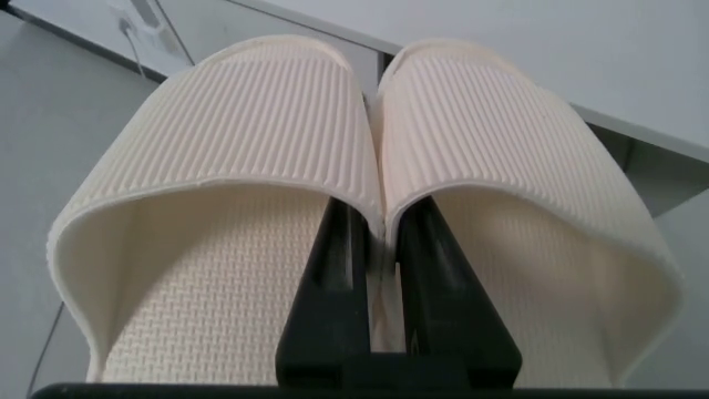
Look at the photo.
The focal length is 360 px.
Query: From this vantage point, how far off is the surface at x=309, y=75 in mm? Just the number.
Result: 185
